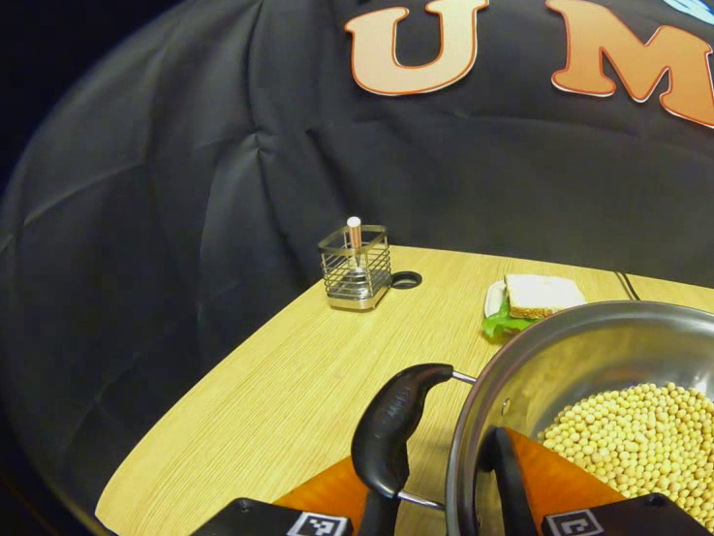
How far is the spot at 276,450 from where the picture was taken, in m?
The spot at 276,450 sits about 0.21 meters away.
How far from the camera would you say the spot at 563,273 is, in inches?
The camera is 17 inches from the spot at 563,273.
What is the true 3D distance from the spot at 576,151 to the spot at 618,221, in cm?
It's about 16 centimeters.
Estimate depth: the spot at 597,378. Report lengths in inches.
About 6 inches from the camera.
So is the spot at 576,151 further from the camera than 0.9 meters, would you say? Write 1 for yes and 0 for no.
0
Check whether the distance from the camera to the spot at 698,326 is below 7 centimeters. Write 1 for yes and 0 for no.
0
